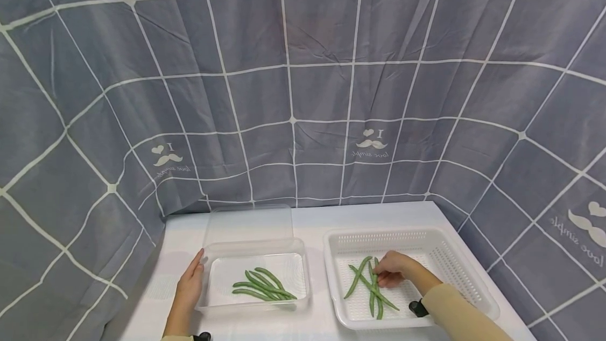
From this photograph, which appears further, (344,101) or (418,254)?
(418,254)

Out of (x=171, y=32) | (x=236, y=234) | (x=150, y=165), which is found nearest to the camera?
(x=171, y=32)

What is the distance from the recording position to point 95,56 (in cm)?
49.8

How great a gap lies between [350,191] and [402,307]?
398 mm

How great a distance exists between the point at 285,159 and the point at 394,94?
36.3 cm

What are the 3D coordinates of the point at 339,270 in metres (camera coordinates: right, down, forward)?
(0.101, 0.313, 0.726)

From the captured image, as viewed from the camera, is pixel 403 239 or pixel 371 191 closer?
pixel 403 239

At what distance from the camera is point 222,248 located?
2.552 feet

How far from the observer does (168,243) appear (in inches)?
31.48

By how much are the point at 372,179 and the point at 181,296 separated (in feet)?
2.131

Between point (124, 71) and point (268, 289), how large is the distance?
689 mm

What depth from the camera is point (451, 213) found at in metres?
0.896

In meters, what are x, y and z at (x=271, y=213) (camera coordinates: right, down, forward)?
(-0.112, 0.171, 0.898)

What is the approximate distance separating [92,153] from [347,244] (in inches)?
25.89

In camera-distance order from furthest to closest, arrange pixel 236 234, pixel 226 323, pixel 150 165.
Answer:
pixel 236 234, pixel 150 165, pixel 226 323

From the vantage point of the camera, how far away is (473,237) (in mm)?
822

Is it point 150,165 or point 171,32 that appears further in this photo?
point 150,165

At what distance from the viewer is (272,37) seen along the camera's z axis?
56.1cm

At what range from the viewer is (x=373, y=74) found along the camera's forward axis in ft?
2.042

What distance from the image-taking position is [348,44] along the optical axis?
1.911 feet

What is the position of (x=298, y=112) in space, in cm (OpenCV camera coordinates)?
(-1.4, -17.6, 69.8)

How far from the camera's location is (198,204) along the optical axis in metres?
0.881

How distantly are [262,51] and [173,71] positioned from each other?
217mm
